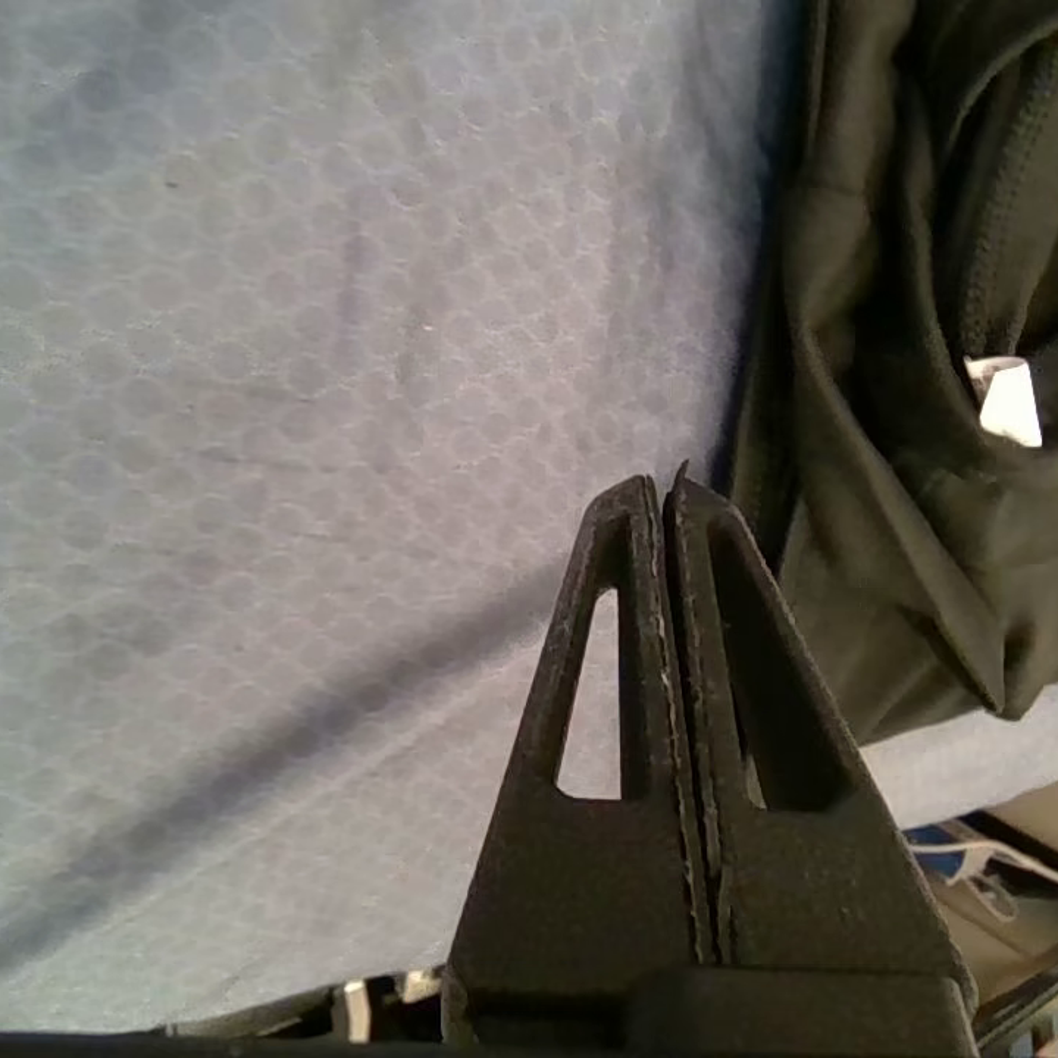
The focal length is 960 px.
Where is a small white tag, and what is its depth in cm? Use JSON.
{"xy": [1001, 372], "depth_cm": 23.2}
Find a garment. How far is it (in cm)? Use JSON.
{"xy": [1039, 210], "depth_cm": 22.4}
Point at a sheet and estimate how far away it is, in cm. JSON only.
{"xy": [184, 310], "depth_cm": 16.2}
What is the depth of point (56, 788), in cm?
16.9
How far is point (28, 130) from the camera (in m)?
0.140
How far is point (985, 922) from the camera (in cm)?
133.9
